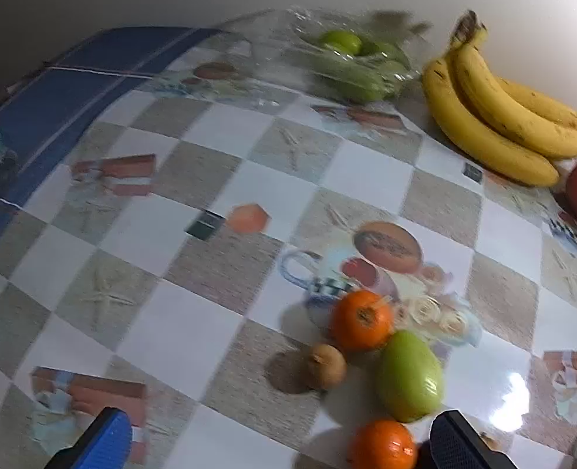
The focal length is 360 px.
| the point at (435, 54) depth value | 0.379 meters |
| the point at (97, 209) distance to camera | 0.279 meters |
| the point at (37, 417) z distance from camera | 0.177 meters |
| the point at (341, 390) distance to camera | 0.200 meters |
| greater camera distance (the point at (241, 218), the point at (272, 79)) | The point at (272, 79) |
